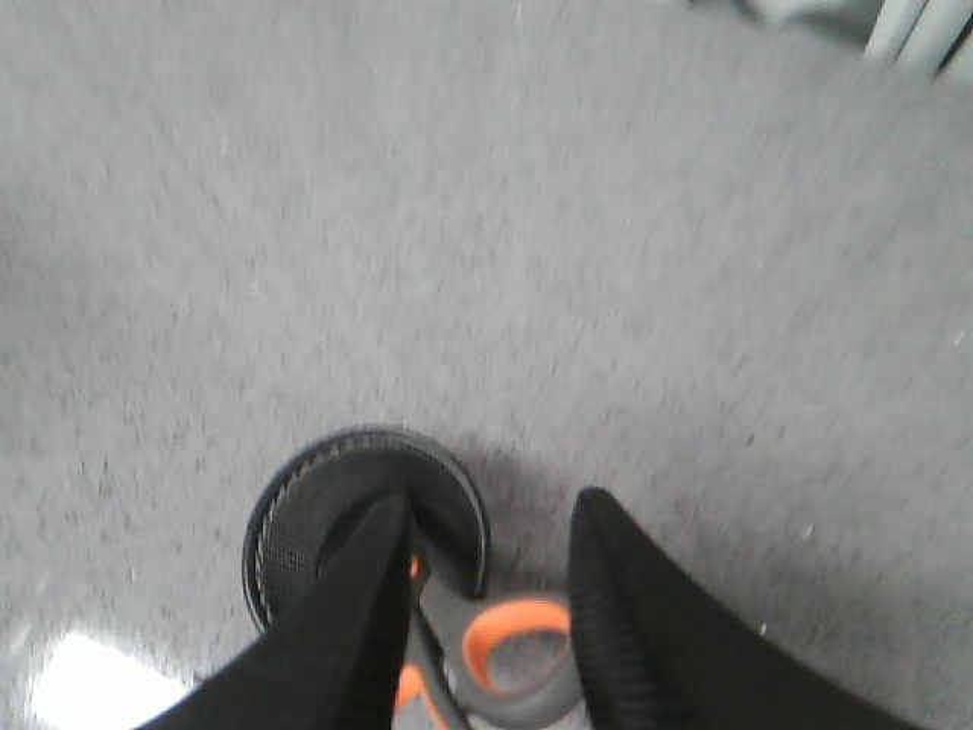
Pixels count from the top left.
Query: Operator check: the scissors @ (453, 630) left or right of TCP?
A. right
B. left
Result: B.
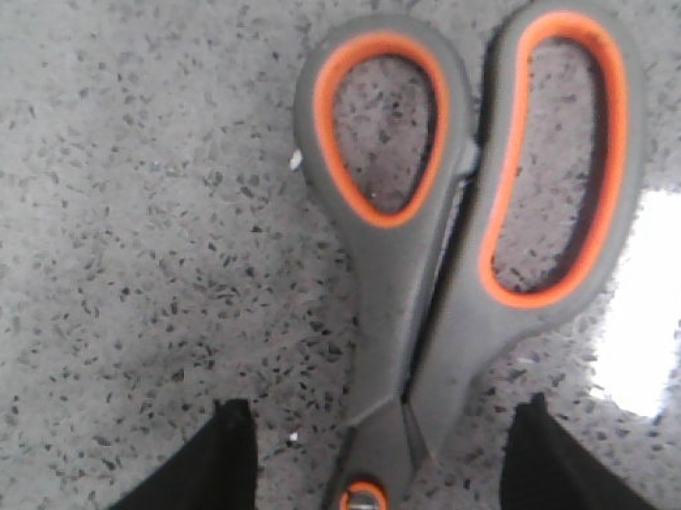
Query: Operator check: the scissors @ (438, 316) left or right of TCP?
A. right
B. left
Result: A.
